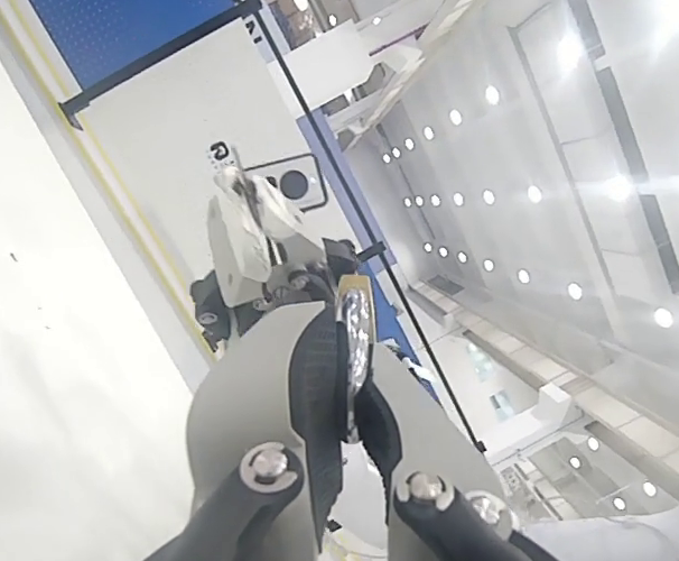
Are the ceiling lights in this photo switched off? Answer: No, the ceiling lights are on.
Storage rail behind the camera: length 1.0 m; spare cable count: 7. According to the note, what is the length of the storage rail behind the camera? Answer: The storage rail's length is given as 1.0 m.
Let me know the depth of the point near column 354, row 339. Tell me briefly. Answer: The depth is 13 centimetres.
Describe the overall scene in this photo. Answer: A gray gripper with dark pads is in the foreground, holding a thin item with a shiny, crinkled-looking surface. Another gripper-like mechanism is visible beyond it near a pale surface with a yellow stripe. The setting is a bright indoor space with rows of round lights on a white ceiling.
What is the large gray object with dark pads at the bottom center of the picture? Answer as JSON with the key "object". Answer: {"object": "robot gripper"}
